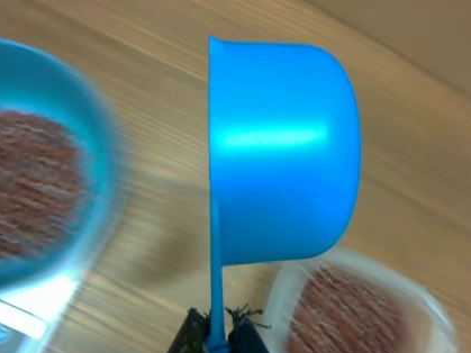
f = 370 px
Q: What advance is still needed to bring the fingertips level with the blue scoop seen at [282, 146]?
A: 0.9 in
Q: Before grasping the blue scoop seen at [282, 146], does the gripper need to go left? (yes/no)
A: no
